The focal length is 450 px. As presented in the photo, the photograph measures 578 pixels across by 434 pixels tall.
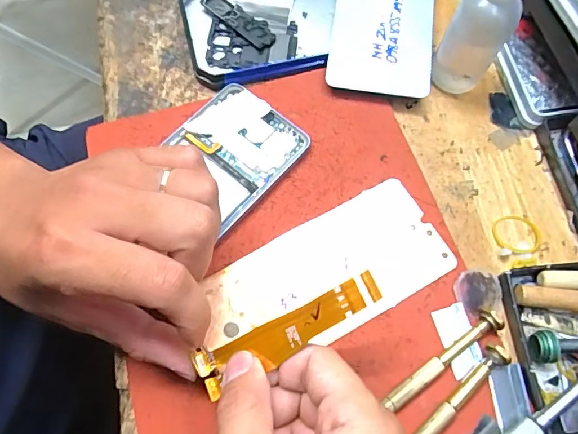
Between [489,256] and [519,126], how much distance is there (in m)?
0.097

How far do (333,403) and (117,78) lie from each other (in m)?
0.268

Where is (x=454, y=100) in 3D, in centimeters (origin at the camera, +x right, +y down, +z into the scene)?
(11.6, -8.2, 31.6)

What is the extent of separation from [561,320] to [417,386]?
0.094 meters

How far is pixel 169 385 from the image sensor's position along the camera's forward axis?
0.245 metres

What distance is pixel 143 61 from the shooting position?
1.086ft

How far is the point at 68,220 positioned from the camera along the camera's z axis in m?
0.182

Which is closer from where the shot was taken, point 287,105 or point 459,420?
point 459,420

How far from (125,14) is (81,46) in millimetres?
1122

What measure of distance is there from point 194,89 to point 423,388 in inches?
9.66

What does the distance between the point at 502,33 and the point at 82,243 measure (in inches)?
9.91

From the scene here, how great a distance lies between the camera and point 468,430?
0.234 meters

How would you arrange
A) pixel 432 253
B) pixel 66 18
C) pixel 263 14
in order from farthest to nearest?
pixel 66 18 → pixel 263 14 → pixel 432 253

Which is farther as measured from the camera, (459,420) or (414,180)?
(414,180)

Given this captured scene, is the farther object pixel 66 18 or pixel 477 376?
pixel 66 18

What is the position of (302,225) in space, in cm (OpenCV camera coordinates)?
(0.9, 0.5, 28.0)

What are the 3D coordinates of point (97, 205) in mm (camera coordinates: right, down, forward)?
(-80, -5, 188)

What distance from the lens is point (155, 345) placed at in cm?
21.7

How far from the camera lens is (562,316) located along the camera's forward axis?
0.256m

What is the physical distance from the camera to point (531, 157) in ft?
0.983

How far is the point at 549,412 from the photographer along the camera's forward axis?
22.5 centimetres

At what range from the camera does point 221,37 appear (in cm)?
33.3

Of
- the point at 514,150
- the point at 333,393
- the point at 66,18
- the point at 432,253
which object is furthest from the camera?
the point at 66,18
